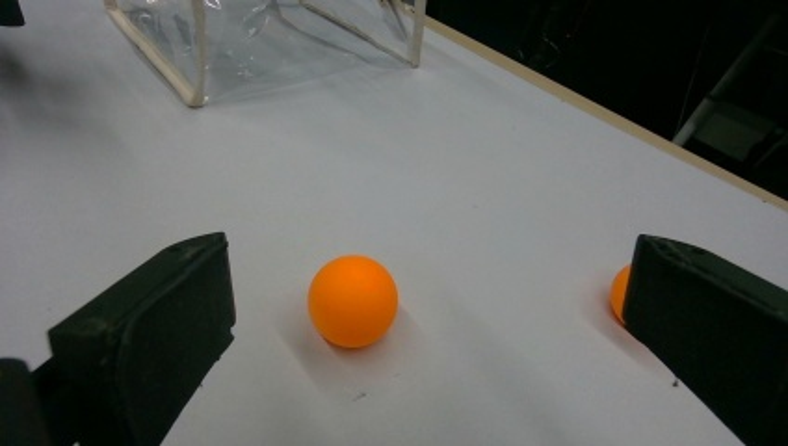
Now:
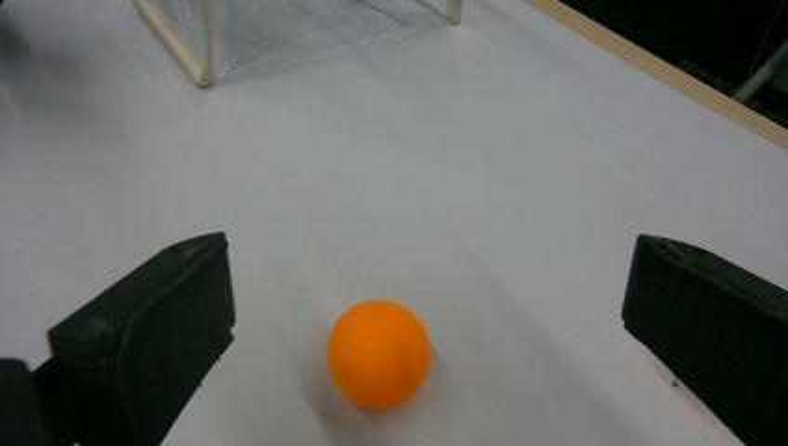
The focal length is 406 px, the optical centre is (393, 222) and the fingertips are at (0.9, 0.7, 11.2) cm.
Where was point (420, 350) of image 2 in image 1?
[391, 298]
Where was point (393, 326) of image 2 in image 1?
[366, 271]
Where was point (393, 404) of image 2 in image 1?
[364, 342]
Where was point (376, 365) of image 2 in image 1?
[351, 300]
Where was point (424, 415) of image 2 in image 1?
[393, 359]
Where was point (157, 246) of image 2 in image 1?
[156, 246]
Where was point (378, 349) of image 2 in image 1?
[353, 287]
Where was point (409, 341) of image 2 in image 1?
[382, 288]
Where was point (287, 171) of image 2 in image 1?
[271, 175]
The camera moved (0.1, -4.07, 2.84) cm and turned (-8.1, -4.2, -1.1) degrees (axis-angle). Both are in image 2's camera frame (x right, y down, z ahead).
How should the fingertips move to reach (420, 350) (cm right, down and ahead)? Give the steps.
Match in image 1: (391, 298)
Lens distortion: small
Without the rotation = (391, 298) rotated by (8.1, 4.2, 1.1) degrees = (420, 240)
Shift in y = 240 - 350 = -110 px
Pixels from centre = 240 - 222 = 18 px
Depth = (focal length · move down - pixels from centre · move ahead) / shift = (406 · (-4.07) - 18 · 2.84) / (-110) = (-1652.42 - 51.12) / (-110) = -1703.54 / (-110) = 15.5 cm
Right of the camera = (x - centre x) · depth / focal length = (420 - 393) · 15.5 / 406 = 1.0 cm
Down from the camera = (y - centre y) · depth / focal length = (350 - 222) · 15.5 / 406 = 4.9 cm
Offset = (right, down, depth) - fingertips = (1.0, 4.9, 15.5) - (0.9, 0.7, 11.2) = (0.1, 4.2, 4.3) cm
Is that point where the fingertips would close? no
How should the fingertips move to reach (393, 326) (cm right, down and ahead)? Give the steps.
Match in image 1: (366, 271)
Lens distortion: small
Without the rotation = (366, 271) rotated by (8.1, 4.2, 1.1) degrees = (396, 213)
Shift in y = 213 - 326 = -113 px
Pixels from centre = 213 - 222 = -9 px
Depth = (focal length · move down - pixels from centre · move ahead) / shift = (406 · (-4.07) - (-9) · 2.84) / (-113) = (-1652.42 - (-25.56)) / (-113) = -1626.86 / (-113) = 14.4 cm
Right of the camera = (x - centre x) · depth / focal length = (393 - 393) · 14.4 / 406 = 0.0 cm
Down from the camera = (y - centre y) · depth / focal length = (326 - 222) · 14.4 / 406 = 3.7 cm
Offset = (right, down, depth) - fingertips = (0.0, 3.7, 14.4) - (0.9, 0.7, 11.2) = (-0.9, 3.0, 3.2) cm
Is that point where the fingertips would close? no
